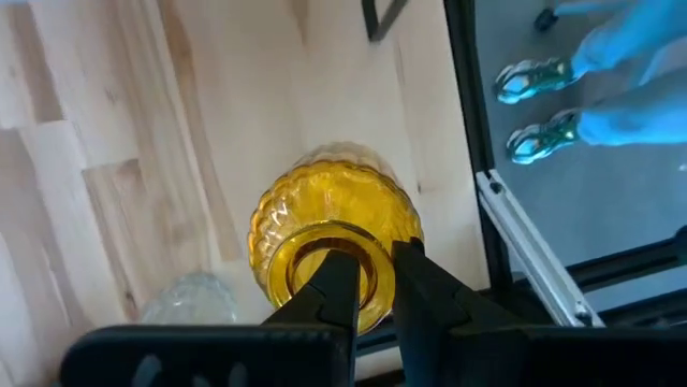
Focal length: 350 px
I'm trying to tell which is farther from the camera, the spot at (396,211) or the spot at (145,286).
In terms of distance to the camera, between the spot at (396,211) and the spot at (145,286) the larger belongs to the spot at (145,286).
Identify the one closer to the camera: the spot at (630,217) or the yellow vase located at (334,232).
Between the yellow vase located at (334,232) and the spot at (630,217), the nearer to the camera turns out to be the yellow vase located at (334,232).
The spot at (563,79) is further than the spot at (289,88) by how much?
Along the optical axis, the spot at (563,79) is offset behind the spot at (289,88) by 86.8 cm.
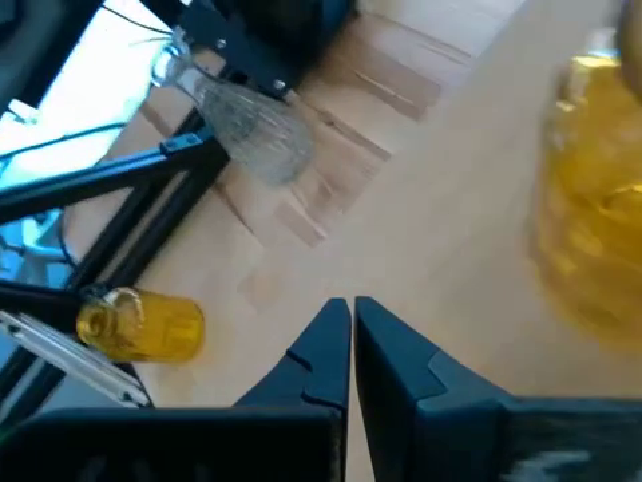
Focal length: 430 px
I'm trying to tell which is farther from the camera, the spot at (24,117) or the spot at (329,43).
In terms of distance to the camera, between the spot at (24,117) and the spot at (329,43) the larger belongs to the spot at (24,117).
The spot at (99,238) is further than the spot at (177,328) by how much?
Along the optical axis, the spot at (99,238) is offset behind the spot at (177,328) by 9.6 cm.
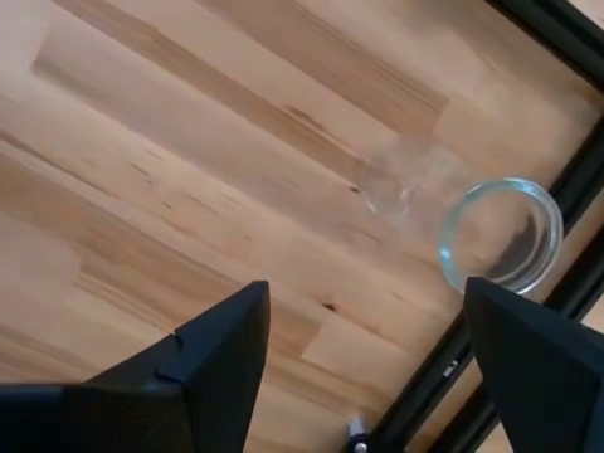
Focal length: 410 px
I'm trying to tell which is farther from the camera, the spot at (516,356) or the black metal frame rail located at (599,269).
In terms of distance to the camera, between the spot at (516,356) and the black metal frame rail located at (599,269) the larger belongs to the black metal frame rail located at (599,269).
